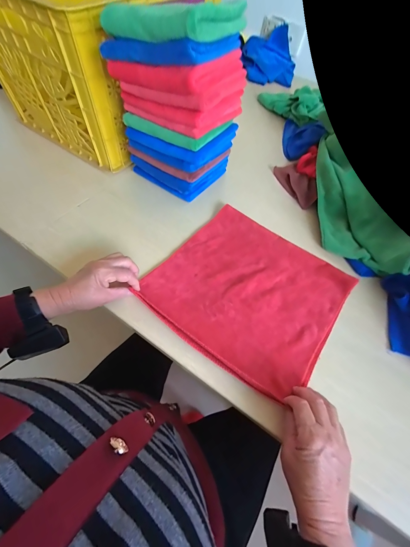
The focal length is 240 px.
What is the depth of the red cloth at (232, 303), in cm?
44.5
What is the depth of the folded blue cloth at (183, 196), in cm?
59.9
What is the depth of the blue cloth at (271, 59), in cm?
99.7
